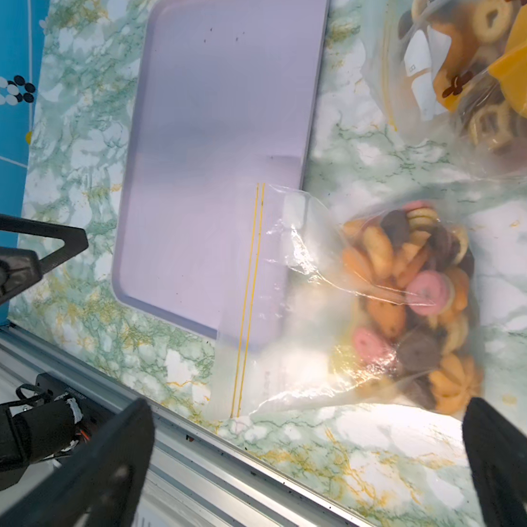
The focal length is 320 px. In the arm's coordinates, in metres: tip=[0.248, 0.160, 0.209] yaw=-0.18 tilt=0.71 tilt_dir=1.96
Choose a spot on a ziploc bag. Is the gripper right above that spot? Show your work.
Ziploc bag: at (349, 306)
Spot straight below the gripper: (391, 331)
Error right in the image ≈ -0.040 m
Error up in the image ≈ 0.013 m
Image right, in the arm's axes = (cos(yaw), sin(yaw)) = (cos(-0.18), sin(-0.18)) = (0.984, -0.179)
Image up, in the arm's axes = (-sin(yaw), cos(yaw)) = (0.179, 0.984)
Move = error right × image right + error up × image up = -0.040 × (0.984, -0.179) + 0.013 × (0.179, 0.984) = (-0.037, 0.020) m
Goal = tip + move = (0.248, 0.160) + (-0.037, 0.020) = (0.211, 0.180) m
Distance to move = √((-0.037)² + 0.020²) = 0.042 m
Lined up (within 0.02 m)? 0.042 ≥ 0.02, so no
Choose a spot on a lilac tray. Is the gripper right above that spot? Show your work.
Lilac tray: at (222, 117)
Spot straight below the gripper: (391, 331)
Error right in the image ≈ -0.189 m
Error up in the image ≈ 0.206 m
Image right, in the arm's axes = (cos(yaw), sin(yaw)) = (cos(-0.18), sin(-0.18)) = (0.984, -0.179)
Image up, in the arm's axes = (-sin(yaw), cos(yaw)) = (0.179, 0.984)
Move = error right × image right + error up × image up = -0.189 × (0.984, -0.179) + 0.206 × (0.179, 0.984) = (-0.149, 0.237) m
Goal = tip + move = (0.248, 0.160) + (-0.149, 0.237) = (0.099, 0.397) m
Distance to move = √((-0.149)² + 0.237²) = 0.280 m
Lined up (within 0.02 m)? 0.280 ≥ 0.02, so no
